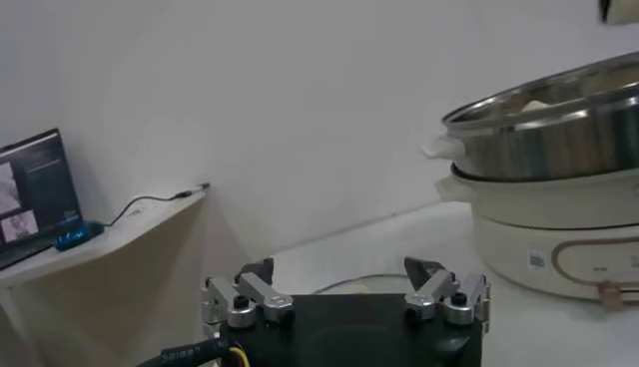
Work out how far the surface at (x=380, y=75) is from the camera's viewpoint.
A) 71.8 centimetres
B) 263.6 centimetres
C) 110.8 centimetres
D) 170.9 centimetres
A)
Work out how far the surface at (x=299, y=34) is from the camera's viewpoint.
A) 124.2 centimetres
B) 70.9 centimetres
B)
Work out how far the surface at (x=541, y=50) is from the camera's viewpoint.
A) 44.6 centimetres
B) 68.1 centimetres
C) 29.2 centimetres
B)
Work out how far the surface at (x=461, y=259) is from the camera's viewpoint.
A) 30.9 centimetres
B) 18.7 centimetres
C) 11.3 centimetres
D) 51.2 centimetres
D)
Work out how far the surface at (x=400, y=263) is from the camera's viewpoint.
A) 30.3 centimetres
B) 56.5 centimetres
B)
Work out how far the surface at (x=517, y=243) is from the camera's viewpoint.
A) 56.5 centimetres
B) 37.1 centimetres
B)
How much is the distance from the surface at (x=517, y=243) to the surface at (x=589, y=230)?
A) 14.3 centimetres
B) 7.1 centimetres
B)
